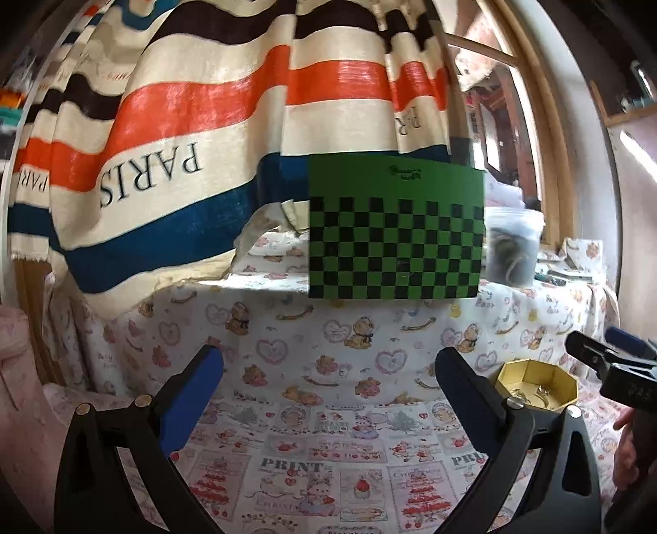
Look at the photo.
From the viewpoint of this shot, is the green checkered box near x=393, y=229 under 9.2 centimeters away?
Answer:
nope
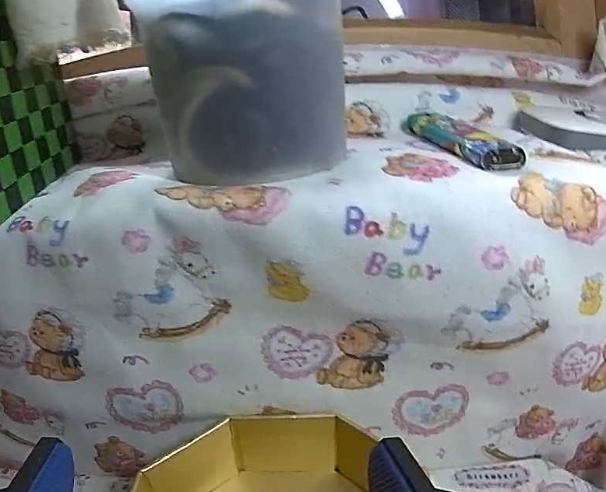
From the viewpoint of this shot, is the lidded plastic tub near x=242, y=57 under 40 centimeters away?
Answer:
yep
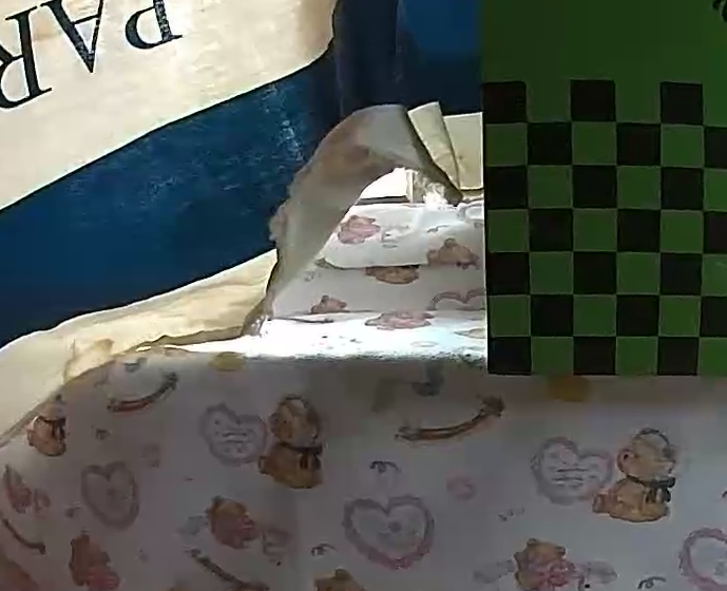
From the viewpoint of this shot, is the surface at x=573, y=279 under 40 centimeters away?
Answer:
yep
